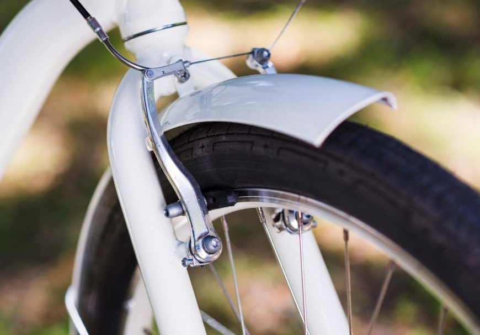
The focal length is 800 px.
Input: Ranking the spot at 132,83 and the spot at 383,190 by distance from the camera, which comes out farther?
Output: the spot at 132,83
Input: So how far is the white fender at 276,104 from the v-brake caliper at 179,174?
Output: 0.077 metres
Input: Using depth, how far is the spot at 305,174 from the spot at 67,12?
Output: 0.223 metres
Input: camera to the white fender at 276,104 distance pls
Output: 0.462 metres
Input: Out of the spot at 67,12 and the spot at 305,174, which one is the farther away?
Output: the spot at 67,12
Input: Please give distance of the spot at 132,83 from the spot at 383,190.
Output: 0.197 metres
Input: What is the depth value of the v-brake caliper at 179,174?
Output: 0.491 metres
